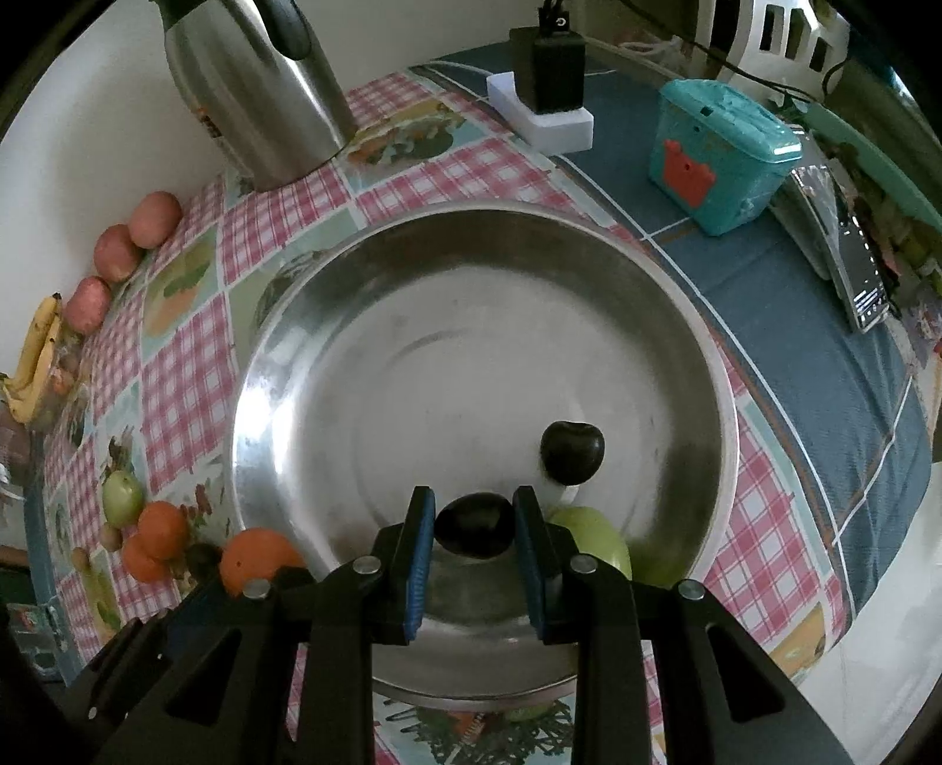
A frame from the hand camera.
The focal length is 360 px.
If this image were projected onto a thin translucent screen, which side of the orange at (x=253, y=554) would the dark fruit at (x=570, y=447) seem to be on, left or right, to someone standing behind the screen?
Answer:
Left.
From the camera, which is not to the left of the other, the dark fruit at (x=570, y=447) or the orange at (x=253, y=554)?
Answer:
The dark fruit.
